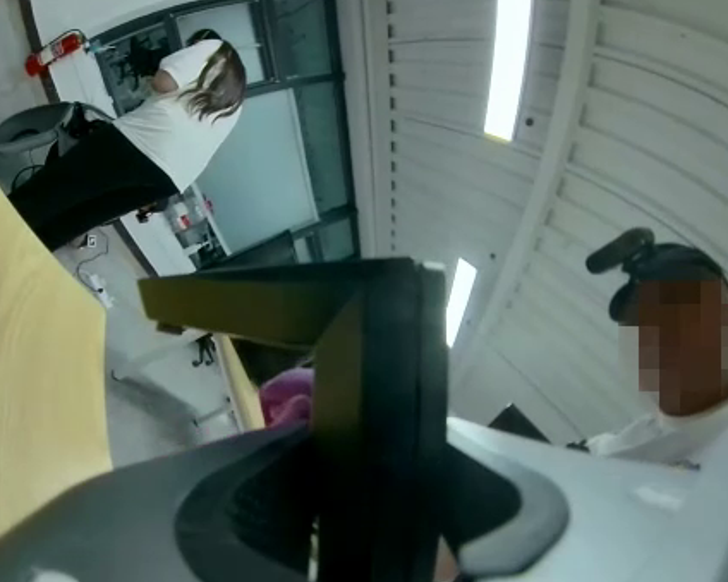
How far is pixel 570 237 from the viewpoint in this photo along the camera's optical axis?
1.44 meters

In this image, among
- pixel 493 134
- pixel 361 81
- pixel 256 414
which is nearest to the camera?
pixel 256 414

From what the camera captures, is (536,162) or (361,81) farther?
(361,81)

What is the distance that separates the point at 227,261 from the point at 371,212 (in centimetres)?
244.3

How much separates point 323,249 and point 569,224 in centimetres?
287.6

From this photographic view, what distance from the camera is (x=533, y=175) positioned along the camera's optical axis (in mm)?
1506

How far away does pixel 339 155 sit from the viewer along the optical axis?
2.87m

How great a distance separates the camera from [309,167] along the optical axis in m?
2.78

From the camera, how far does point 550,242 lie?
159.5cm

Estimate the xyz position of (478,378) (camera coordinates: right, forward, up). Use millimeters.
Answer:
(1431, 2985, -1089)

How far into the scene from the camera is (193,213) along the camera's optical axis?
6.974ft

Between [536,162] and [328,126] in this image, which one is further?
[328,126]

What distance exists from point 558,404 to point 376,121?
3.33 metres

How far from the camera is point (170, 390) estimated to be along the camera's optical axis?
1537 millimetres

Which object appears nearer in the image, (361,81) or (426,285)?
(426,285)

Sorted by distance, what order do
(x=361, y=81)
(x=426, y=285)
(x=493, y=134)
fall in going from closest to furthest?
1. (x=426, y=285)
2. (x=493, y=134)
3. (x=361, y=81)

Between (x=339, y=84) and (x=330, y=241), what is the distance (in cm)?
193.3

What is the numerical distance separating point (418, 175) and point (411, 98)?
75.1 cm

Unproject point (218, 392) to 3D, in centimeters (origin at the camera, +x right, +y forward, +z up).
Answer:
(-152.3, 238.9, -105.8)

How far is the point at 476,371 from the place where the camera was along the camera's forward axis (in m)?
2.97

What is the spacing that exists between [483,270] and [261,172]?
2.44 metres

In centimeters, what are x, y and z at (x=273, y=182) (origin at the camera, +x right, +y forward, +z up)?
(-98.1, 264.2, 119.2)

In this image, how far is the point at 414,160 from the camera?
8.038ft
